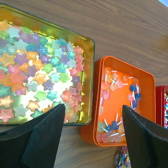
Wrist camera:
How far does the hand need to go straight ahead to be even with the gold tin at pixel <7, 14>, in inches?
The forward distance from the fingertips along the approach axis to the gold tin at pixel <7, 14> is 5.9 inches.

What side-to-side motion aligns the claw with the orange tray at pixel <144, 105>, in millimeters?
The lateral shift required before the jaws line up with the orange tray at pixel <144, 105> is 134 millimeters to the right.

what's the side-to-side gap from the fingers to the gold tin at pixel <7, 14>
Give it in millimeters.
The lateral move that lines the hand up with the gold tin at pixel <7, 14> is 142 millimeters to the left.

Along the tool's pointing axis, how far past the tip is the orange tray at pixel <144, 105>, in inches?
Along where the gripper points, the separation between its tips and the orange tray at pixel <144, 105> is 5.3 inches.

